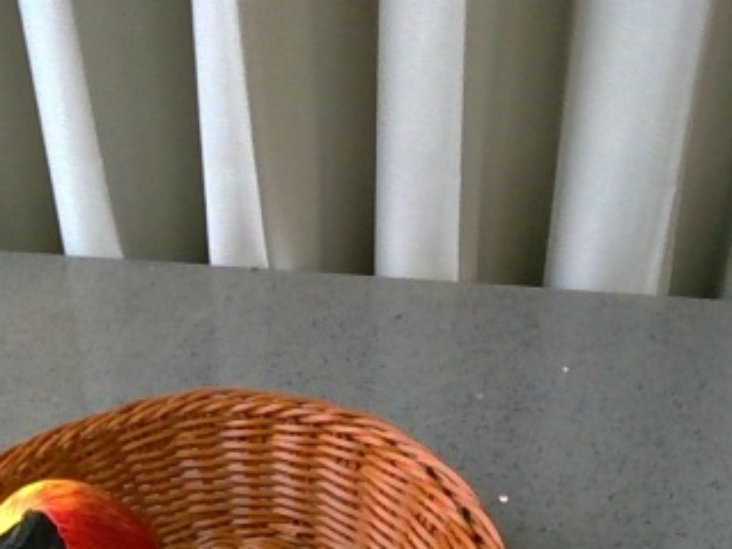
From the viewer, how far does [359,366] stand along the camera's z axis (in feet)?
1.93

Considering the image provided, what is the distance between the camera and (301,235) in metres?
0.70

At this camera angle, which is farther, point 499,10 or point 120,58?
point 120,58

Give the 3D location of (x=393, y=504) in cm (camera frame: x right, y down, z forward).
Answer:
(1.2, 10.0, 39.1)

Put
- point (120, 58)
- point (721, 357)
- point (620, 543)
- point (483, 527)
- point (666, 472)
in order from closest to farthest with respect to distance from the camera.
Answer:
1. point (483, 527)
2. point (620, 543)
3. point (666, 472)
4. point (721, 357)
5. point (120, 58)

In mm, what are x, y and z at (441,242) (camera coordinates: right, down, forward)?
(55, -23, 678)

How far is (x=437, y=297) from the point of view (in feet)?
2.23

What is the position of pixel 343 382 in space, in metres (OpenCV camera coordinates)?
(-0.014, 0.068, 0.572)

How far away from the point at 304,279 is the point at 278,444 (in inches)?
11.65

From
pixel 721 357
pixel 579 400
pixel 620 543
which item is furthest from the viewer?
pixel 721 357

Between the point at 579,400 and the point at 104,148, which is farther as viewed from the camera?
the point at 104,148

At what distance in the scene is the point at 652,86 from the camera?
600 millimetres

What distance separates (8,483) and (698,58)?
1.555 feet

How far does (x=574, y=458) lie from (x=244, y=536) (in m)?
0.19

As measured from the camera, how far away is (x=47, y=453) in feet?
1.29

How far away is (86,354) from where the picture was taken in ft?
1.97

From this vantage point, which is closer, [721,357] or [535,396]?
[535,396]

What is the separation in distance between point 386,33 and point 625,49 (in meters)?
0.15

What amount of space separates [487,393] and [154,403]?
22.1 cm

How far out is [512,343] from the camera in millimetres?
617

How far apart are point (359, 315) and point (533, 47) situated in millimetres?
219

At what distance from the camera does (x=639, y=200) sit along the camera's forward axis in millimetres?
643

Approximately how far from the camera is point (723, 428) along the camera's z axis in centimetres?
53.1
